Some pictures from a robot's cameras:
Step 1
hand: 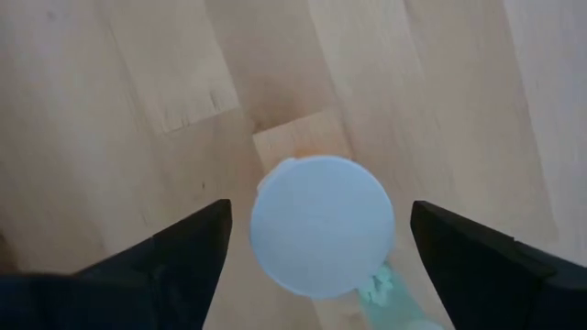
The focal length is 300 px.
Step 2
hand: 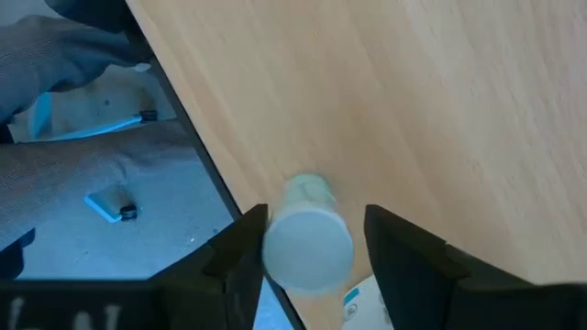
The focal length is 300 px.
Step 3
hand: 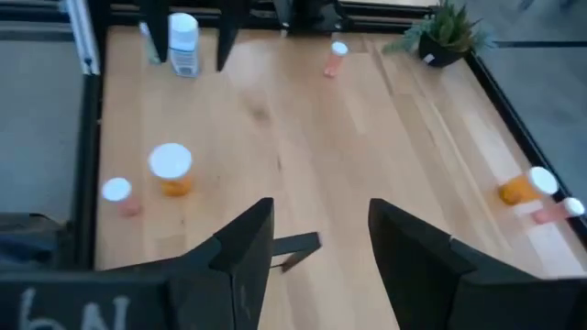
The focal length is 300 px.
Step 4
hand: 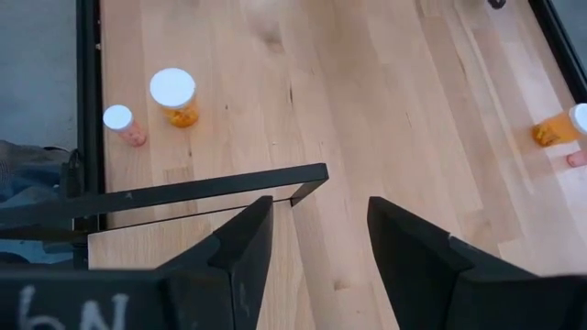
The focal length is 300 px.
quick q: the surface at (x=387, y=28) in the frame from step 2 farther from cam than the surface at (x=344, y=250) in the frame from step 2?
Yes.

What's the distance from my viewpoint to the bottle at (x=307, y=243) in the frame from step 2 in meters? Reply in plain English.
About 0.086m.

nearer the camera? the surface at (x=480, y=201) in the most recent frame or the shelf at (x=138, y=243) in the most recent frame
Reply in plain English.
The shelf at (x=138, y=243) in the most recent frame is in front.

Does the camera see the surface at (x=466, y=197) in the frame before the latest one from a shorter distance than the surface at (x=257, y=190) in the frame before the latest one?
No.

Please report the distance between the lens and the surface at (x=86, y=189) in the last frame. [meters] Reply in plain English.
0.328m, roughly.

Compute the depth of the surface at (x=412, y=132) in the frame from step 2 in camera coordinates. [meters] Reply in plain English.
Looks like 0.135m.

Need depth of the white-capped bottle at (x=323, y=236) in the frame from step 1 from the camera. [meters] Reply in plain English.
The white-capped bottle at (x=323, y=236) in the frame from step 1 sits about 0.089m away.

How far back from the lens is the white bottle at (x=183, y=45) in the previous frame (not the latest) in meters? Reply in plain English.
0.426m from the camera.

